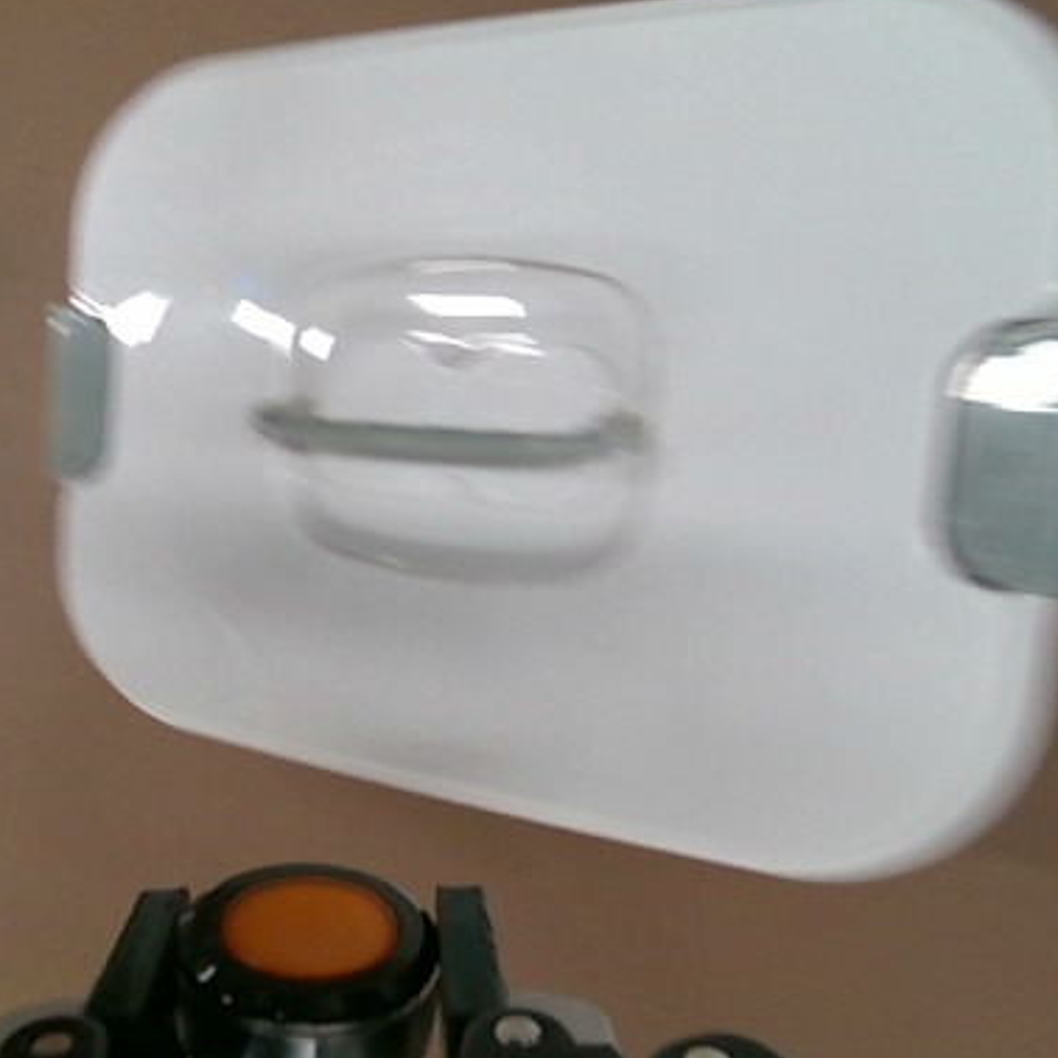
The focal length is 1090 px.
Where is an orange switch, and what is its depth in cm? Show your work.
Location: (309, 950)
Endpoints: (222, 929), (401, 929)
Size in the image = 401 - 222 = 179 px
Real size ≈ 2.4 cm
Depth = focal length × real size / size in the image = 1090 × 2.4 / 179 = 14.6 cm
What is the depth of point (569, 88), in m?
0.311
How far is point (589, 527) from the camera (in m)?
0.317
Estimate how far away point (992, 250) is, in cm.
26.0
